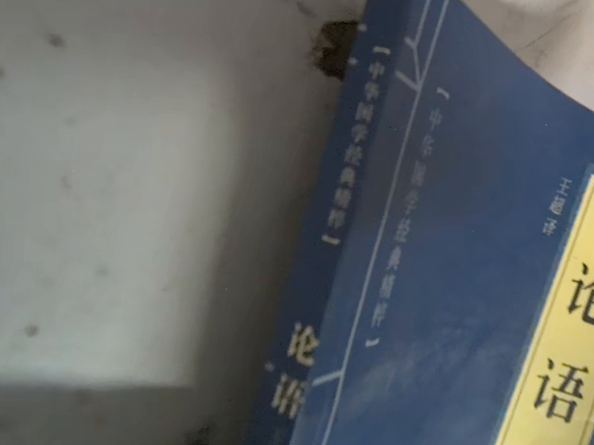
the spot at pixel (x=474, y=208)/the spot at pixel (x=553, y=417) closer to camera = The spot at pixel (x=474, y=208).
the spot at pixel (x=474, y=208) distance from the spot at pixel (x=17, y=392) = 8 cm.
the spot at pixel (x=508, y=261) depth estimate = 12 cm.
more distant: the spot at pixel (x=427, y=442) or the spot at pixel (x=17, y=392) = The spot at pixel (x=427, y=442).
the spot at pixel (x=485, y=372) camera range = 13 cm.
